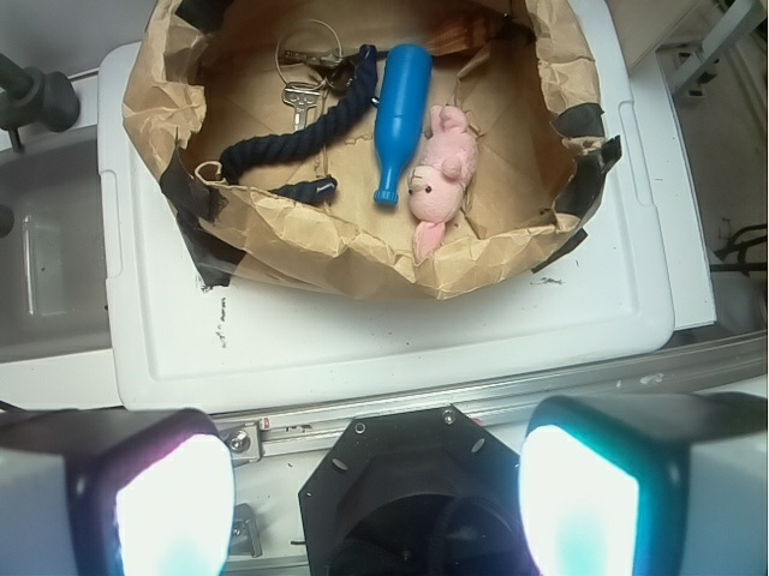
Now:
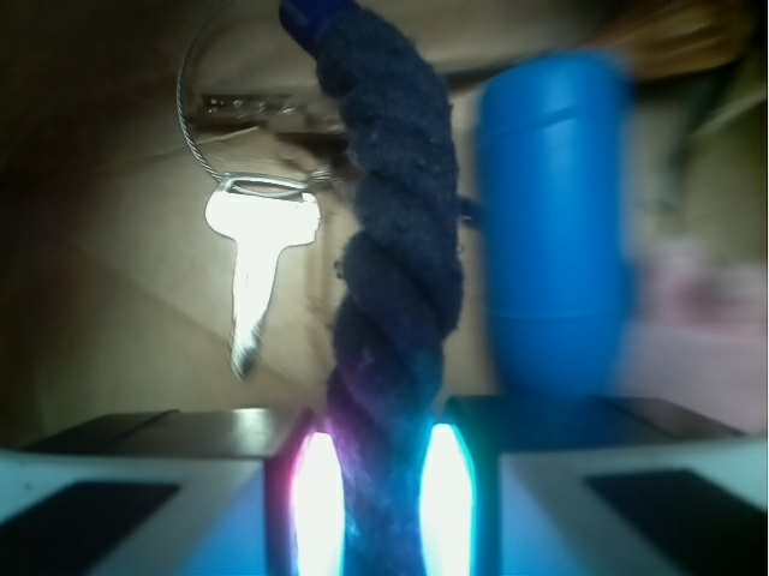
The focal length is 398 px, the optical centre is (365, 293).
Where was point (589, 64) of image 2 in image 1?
[413, 48]
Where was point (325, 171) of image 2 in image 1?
[324, 81]
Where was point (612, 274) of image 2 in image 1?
[412, 114]
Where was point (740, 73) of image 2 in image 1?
[475, 52]
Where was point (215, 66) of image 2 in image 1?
[290, 40]
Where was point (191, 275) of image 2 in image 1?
[271, 114]
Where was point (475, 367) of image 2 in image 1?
[371, 156]
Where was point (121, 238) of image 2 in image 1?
[247, 98]
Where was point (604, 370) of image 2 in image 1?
[406, 144]
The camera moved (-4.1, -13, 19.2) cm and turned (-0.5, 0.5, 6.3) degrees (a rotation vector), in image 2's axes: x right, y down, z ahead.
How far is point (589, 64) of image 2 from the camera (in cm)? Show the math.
Same point in image 1: (413, 48)
Lens distortion: too large to triangulate
Depth ≈ 8.9 cm
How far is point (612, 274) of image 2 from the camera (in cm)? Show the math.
Same point in image 1: (412, 114)
Lens distortion: small
With the camera's turn undone = (412, 114) rotated by (0.5, -0.5, -6.3) degrees = (388, 106)
Disparity in x = 388 − 612 = -224 px
Pixels from centre = 388 − 365 = 23 px
Depth = (focal length × move right − pixels from centre × move ahead) / disparity = (398 × (-4.1) − 23 × 19.2) / (-224) = (-1631.8 − 441.6) / (-224) = -2073.4 / (-224) = 9.3 cm
